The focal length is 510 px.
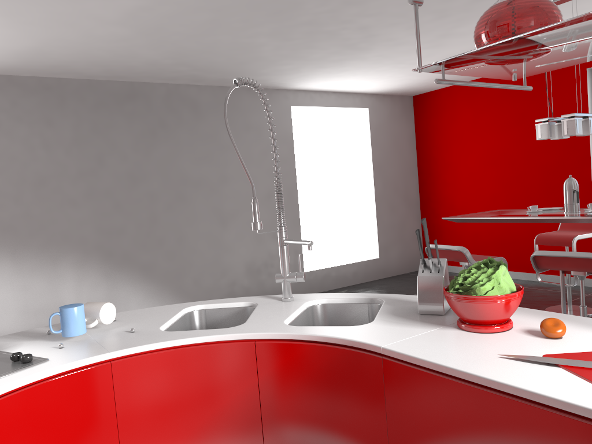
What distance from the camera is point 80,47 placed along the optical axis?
4.05m

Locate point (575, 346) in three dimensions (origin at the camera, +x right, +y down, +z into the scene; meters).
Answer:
(0.72, 0.32, 1.31)

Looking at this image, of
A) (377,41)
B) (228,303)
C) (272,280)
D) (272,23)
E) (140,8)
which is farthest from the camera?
(272,280)

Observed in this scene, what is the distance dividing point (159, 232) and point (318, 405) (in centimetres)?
416

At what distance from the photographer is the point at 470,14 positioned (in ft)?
13.1

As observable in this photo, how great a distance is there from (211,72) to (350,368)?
427 cm

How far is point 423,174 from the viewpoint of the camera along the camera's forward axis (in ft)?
24.9

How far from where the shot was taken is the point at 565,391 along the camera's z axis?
41.4 inches

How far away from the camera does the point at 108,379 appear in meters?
1.59

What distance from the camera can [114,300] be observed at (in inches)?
205

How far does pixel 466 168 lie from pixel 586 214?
3.40 meters

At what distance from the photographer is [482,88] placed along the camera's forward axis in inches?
261

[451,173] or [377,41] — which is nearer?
[377,41]

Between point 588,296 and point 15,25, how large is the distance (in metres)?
5.66

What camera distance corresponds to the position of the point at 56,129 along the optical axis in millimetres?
4899

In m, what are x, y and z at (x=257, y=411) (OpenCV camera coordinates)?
(-0.13, 0.63, 1.70)

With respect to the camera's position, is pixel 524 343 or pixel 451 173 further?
pixel 451 173

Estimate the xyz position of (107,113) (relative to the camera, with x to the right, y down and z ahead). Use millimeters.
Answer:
(-1899, -1096, 5158)

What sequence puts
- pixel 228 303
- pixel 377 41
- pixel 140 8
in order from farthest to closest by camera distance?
pixel 377 41 → pixel 140 8 → pixel 228 303

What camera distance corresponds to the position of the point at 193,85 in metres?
5.68

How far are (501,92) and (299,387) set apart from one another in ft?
19.1

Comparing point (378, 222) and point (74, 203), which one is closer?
point (74, 203)

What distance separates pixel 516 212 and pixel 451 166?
113 inches
